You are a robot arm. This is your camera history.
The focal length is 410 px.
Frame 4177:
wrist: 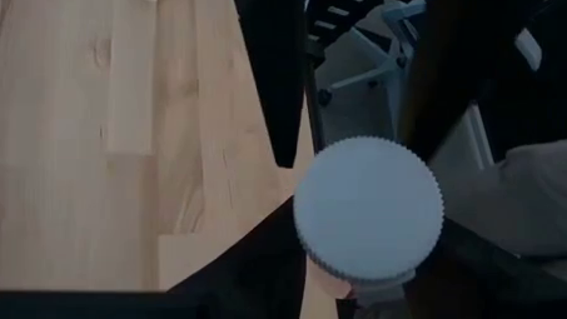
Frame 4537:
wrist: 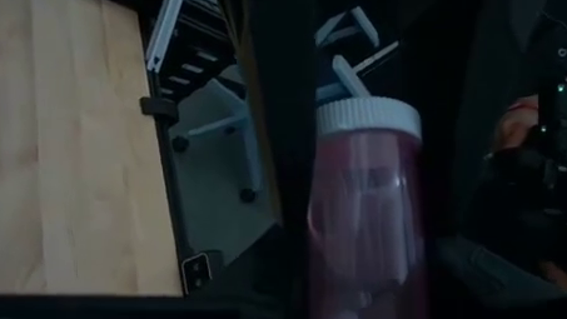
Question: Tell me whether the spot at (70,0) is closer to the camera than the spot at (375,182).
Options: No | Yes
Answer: No

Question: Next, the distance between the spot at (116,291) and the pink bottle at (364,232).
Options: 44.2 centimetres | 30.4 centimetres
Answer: 44.2 centimetres

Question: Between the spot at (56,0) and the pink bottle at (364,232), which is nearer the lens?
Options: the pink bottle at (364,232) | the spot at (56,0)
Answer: the pink bottle at (364,232)

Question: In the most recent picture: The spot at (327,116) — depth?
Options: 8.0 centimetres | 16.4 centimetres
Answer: 8.0 centimetres

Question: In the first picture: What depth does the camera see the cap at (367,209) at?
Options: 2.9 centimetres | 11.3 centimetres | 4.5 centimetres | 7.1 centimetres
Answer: 7.1 centimetres

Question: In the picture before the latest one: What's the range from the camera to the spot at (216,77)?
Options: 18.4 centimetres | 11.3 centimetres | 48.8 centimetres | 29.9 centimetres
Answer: 48.8 centimetres

